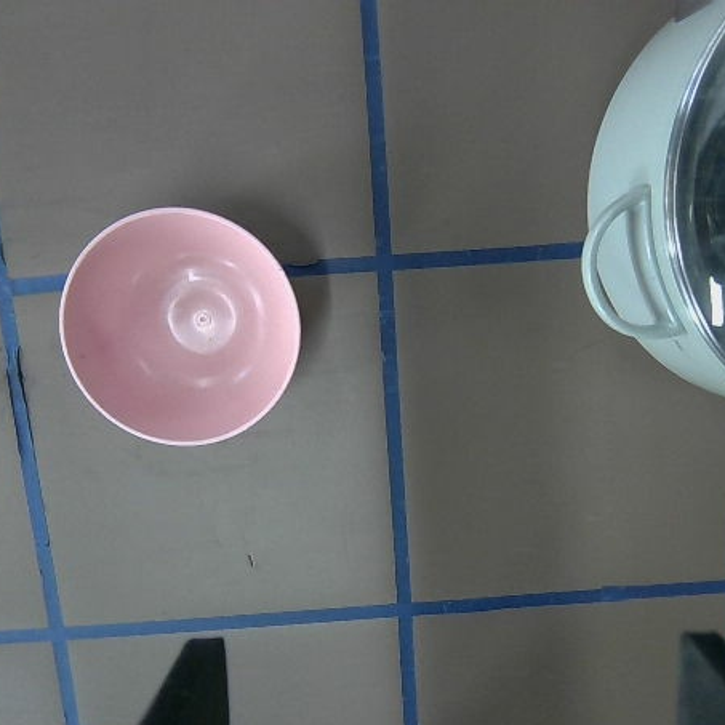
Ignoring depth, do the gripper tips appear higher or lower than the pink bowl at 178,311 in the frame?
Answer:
lower
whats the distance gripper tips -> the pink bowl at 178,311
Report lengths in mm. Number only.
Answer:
349
